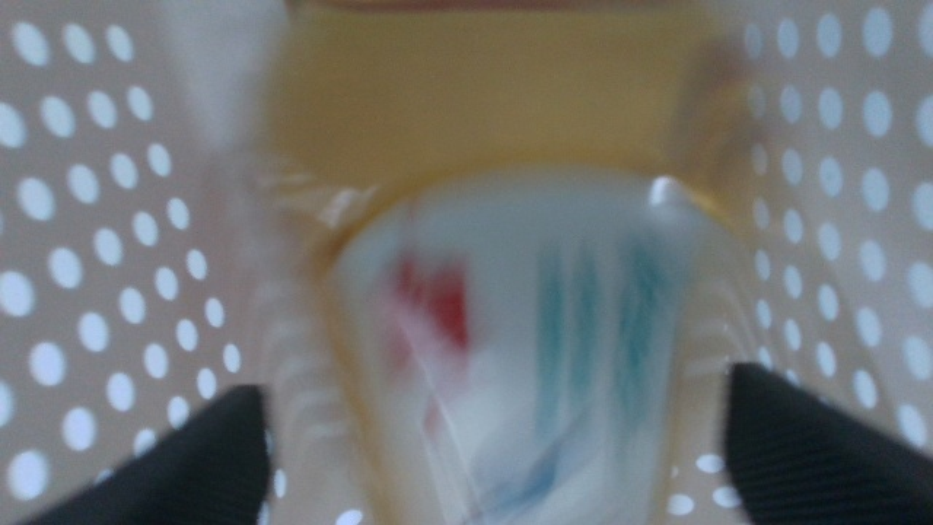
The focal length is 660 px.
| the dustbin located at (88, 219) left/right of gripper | left |
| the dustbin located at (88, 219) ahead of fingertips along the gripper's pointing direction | 73 mm |
